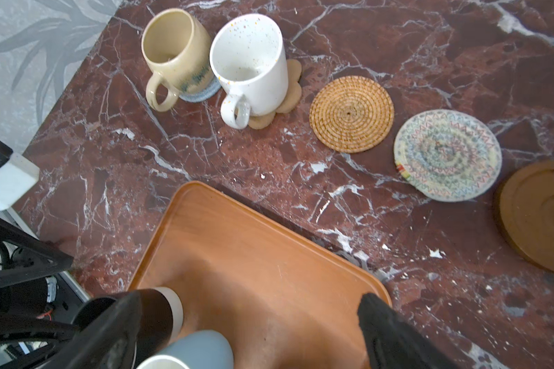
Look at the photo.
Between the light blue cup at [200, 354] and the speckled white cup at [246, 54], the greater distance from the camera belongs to the speckled white cup.
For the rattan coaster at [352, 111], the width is 11 centimetres.
